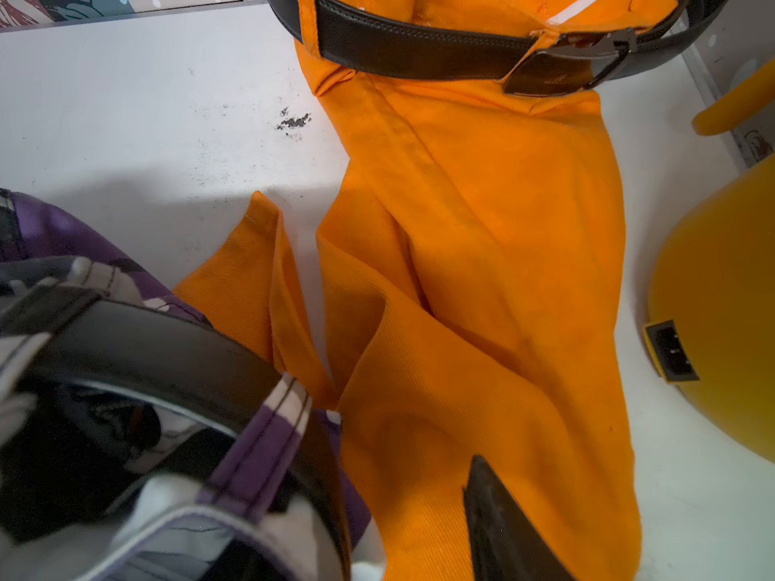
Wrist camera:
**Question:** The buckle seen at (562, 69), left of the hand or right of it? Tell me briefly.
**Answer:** The lateral correction needed for the buckle seen at (562, 69) is to the right.

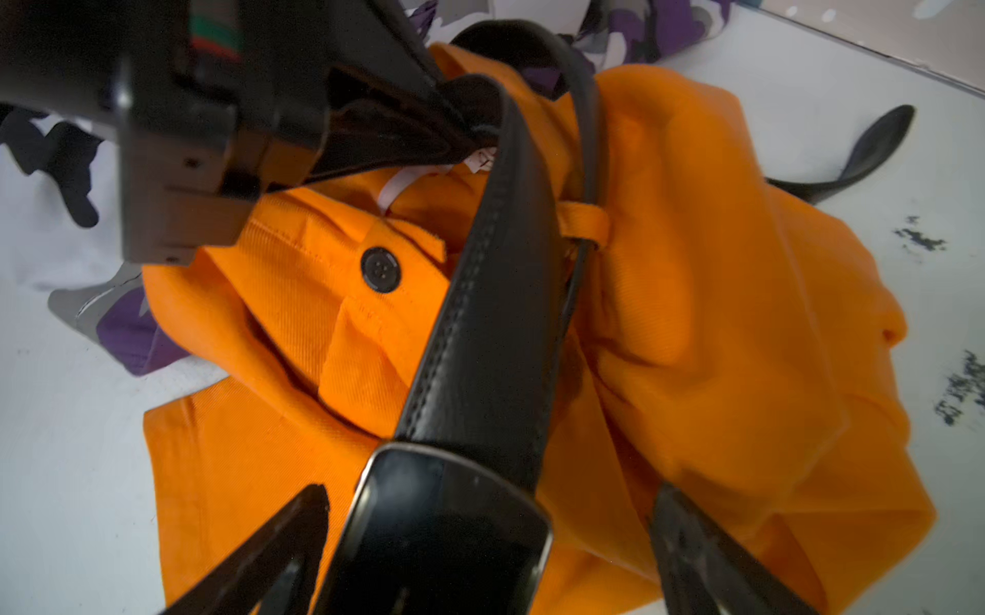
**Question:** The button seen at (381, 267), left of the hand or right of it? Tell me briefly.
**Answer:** The lateral correction needed for the button seen at (381, 267) is to the left.

